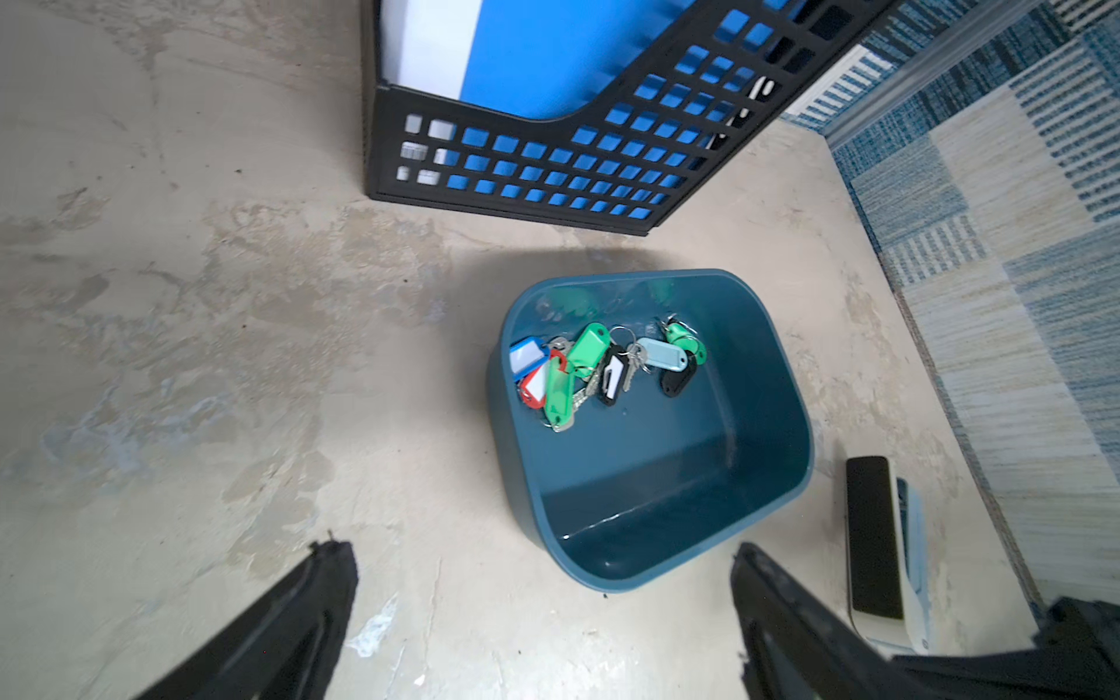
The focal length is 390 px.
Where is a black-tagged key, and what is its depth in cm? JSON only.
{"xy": [616, 360], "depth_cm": 31.1}
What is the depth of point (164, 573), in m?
0.175
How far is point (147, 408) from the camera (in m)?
0.190
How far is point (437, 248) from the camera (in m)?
0.283
